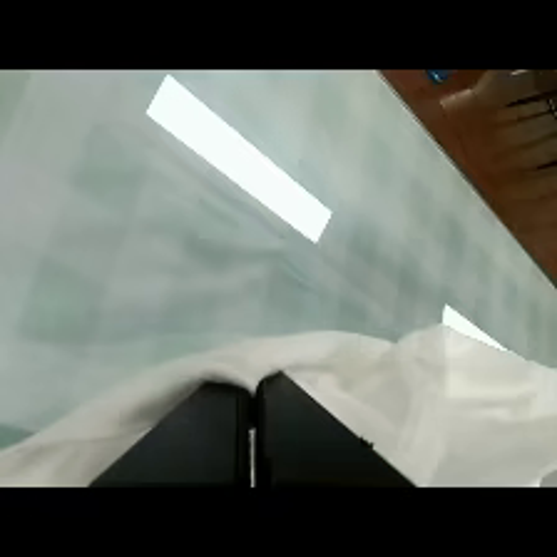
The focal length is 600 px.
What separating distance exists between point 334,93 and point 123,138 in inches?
8.64

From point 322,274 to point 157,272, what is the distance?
0.153 metres

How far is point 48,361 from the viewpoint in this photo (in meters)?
0.286

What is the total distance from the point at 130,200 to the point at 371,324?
243 mm

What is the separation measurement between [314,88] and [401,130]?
130 millimetres

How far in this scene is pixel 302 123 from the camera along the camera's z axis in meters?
0.453

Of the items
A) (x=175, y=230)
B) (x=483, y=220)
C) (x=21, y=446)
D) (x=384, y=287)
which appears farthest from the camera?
(x=483, y=220)

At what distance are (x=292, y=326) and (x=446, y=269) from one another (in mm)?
250

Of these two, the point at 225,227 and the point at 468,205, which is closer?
the point at 225,227

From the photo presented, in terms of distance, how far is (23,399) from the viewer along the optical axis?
275 mm

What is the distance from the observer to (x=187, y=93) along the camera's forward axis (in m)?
0.372

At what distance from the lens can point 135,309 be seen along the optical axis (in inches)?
12.82

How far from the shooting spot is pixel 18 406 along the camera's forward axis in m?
0.273

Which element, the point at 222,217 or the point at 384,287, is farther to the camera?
the point at 384,287

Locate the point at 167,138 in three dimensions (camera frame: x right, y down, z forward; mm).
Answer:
(-55, -90, 356)

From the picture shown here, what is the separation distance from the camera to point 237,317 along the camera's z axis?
382 mm

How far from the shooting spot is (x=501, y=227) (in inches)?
28.21

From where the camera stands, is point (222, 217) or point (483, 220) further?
point (483, 220)

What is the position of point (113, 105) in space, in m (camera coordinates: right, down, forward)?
(-0.081, -0.101, 0.330)

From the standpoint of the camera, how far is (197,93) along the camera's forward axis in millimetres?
378

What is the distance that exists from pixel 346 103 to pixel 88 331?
1.012ft

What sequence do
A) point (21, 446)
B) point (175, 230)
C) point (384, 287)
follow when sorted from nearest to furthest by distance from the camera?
point (21, 446) → point (175, 230) → point (384, 287)

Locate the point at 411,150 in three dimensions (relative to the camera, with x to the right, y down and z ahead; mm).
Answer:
(146, -132, 572)
